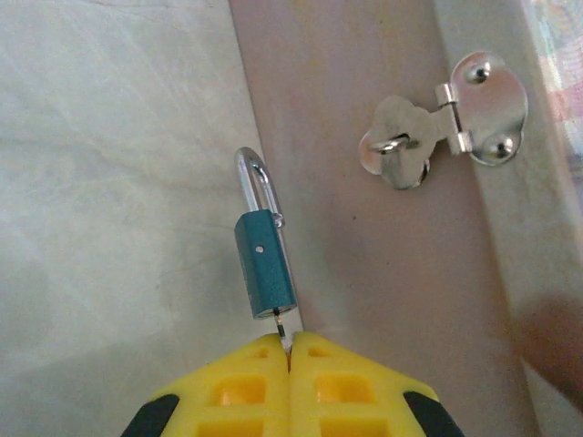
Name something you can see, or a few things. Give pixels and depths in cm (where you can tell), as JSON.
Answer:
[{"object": "padlock", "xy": [265, 274], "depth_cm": 8.3}, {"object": "pink box", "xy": [364, 274]}, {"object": "small key", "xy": [281, 330], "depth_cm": 8.6}, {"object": "shackle", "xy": [257, 182], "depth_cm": 9.8}, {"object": "hasp", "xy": [446, 119], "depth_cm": 7.7}]

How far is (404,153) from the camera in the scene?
8.6 centimetres

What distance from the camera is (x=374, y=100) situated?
9.4 centimetres

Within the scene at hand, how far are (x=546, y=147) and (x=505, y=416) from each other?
0.060m

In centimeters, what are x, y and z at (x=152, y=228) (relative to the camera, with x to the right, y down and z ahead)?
(-3.8, 0.3, 10.0)

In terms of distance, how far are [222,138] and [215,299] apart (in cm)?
5.3

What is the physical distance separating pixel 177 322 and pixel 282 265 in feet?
0.124

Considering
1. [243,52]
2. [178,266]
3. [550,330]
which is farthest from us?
[243,52]

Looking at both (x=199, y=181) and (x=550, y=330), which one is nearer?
(x=550, y=330)

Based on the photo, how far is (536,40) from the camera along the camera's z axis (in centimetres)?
6.7

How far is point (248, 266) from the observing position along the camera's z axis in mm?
86

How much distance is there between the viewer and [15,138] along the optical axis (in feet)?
0.273

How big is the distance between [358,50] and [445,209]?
0.160 ft

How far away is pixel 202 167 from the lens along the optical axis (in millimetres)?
114

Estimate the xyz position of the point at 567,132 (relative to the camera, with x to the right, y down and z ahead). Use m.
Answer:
(0.054, -0.017, 0.067)

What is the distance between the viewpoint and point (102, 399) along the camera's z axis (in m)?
0.085

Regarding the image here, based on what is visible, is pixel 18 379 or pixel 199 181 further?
pixel 199 181

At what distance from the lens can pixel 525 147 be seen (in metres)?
0.070
